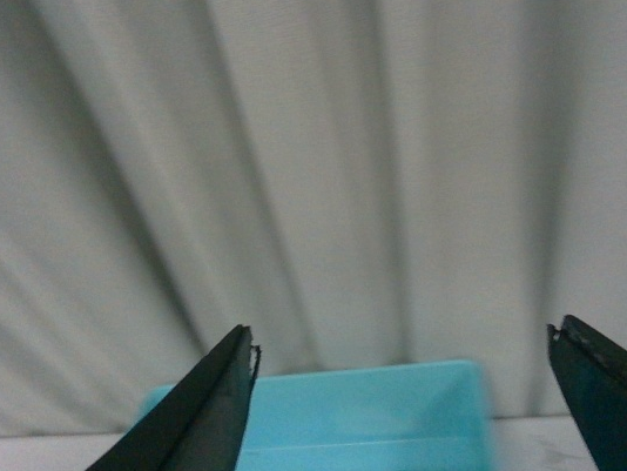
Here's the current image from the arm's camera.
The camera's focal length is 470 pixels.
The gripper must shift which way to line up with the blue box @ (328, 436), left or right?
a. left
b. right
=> a
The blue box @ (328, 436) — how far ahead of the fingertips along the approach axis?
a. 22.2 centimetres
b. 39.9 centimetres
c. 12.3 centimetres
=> a
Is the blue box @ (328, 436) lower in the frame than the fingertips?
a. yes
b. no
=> a
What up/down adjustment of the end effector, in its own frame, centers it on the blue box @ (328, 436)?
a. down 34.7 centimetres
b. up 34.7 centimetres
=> a
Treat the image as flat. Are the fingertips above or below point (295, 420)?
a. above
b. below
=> a
